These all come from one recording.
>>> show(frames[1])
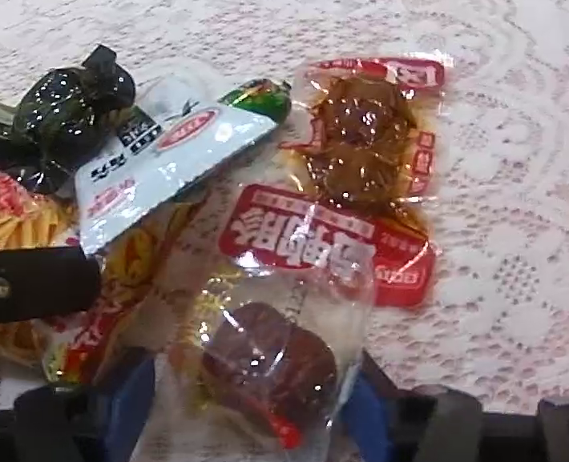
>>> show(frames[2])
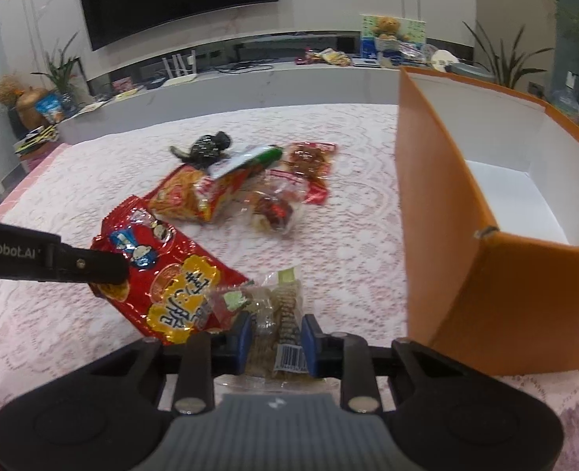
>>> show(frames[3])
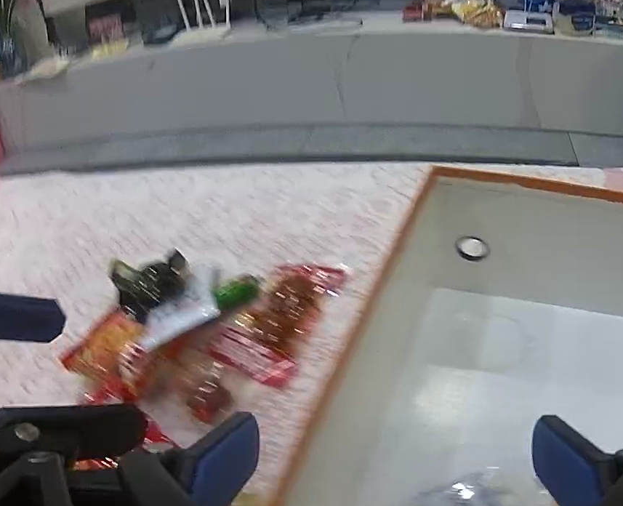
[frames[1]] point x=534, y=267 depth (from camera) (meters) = 0.180
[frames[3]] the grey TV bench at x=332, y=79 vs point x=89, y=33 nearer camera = grey TV bench at x=332, y=79
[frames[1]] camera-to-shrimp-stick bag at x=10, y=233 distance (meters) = 0.167
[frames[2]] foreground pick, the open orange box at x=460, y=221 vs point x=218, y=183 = open orange box at x=460, y=221
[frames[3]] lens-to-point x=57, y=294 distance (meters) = 0.516
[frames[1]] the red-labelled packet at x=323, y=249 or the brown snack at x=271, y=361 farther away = red-labelled packet
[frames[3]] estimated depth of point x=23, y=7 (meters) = 1.824
